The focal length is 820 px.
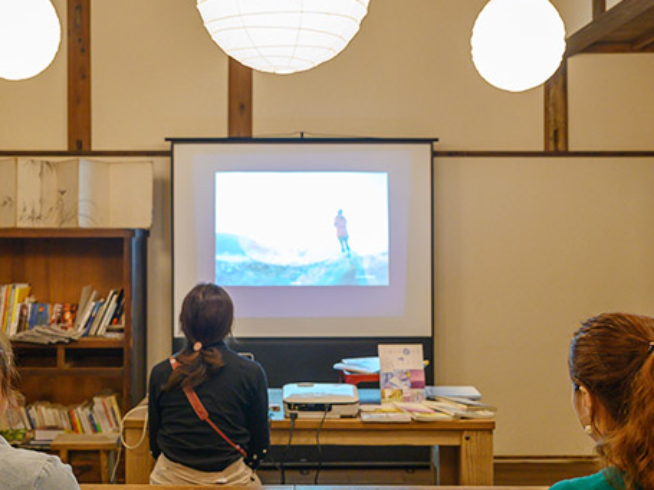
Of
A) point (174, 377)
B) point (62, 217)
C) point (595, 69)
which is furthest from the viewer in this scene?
point (595, 69)

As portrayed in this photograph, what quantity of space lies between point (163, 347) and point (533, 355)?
238 centimetres

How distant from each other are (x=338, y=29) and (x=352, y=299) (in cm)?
312

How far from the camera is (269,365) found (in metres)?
5.01

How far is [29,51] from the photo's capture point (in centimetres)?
328

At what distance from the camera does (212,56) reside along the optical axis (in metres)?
5.24

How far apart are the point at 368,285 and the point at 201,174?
4.04 feet

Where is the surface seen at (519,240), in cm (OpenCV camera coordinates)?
(122, -2, 537)

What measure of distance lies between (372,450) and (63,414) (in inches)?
74.0

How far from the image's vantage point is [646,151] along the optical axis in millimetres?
5474

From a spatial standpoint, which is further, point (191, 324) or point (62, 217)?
point (62, 217)

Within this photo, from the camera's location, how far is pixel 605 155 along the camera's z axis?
545cm

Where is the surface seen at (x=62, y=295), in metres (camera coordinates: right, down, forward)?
(-1.63, 0.31, 4.92)

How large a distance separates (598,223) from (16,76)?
3.70 m

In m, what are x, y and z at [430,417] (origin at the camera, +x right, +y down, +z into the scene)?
(0.40, 0.67, 3.15)

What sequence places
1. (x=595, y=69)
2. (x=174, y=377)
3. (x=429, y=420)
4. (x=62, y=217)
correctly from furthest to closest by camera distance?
(x=595, y=69), (x=62, y=217), (x=429, y=420), (x=174, y=377)

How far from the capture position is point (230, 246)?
504 centimetres

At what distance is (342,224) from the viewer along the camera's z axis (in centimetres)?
508

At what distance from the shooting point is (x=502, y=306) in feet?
17.5

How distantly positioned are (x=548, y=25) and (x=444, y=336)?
2.37 meters

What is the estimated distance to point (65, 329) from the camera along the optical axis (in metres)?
4.65

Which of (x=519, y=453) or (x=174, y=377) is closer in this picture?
(x=174, y=377)
